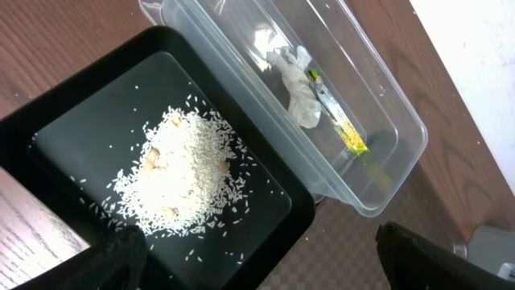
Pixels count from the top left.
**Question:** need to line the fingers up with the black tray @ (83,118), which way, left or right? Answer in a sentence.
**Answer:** With respect to the fingers, the black tray @ (83,118) is located on the left.

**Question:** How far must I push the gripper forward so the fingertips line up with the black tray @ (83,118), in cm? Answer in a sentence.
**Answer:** The black tray @ (83,118) lies ahead of the gripper tips, along the gripper axis, by 17.1 cm.

